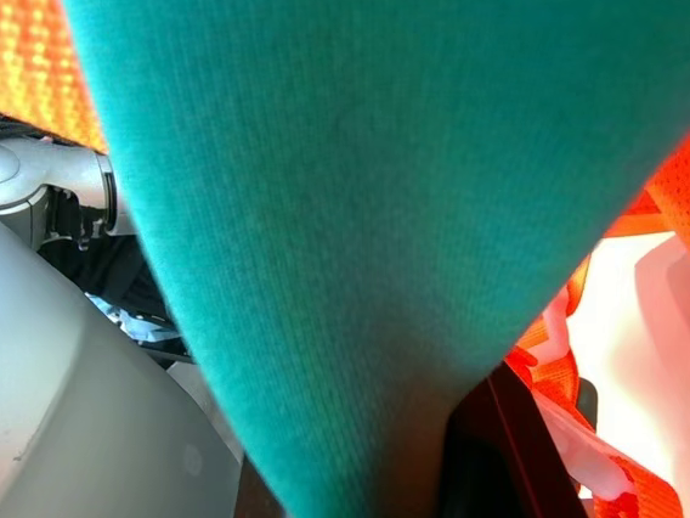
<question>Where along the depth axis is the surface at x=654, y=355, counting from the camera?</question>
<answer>~19.9 centimetres</answer>
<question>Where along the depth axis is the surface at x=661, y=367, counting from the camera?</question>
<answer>~19.5 centimetres</answer>
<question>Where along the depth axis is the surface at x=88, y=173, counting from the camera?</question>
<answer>~30.1 centimetres</answer>
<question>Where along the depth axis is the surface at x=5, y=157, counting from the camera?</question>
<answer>~27.7 centimetres</answer>
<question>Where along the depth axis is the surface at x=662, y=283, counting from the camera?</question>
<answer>~21.1 centimetres</answer>
